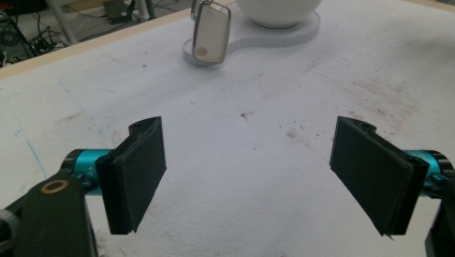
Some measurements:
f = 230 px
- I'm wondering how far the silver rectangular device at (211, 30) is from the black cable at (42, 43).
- 71.4 in
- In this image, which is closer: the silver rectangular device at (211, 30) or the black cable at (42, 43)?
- the silver rectangular device
